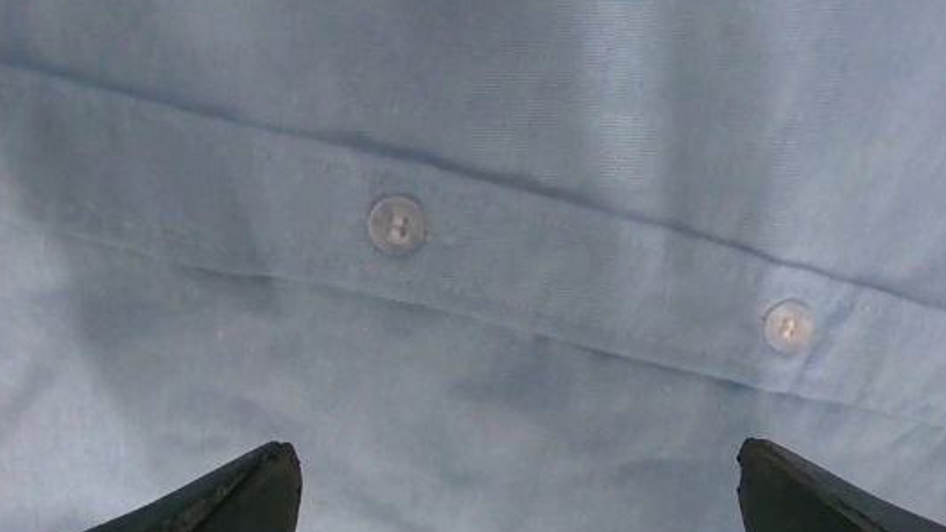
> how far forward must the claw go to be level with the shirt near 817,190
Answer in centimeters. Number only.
5.4
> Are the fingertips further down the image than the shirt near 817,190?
yes
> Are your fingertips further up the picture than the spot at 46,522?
yes
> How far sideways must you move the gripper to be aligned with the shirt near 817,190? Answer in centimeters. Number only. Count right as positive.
6.5
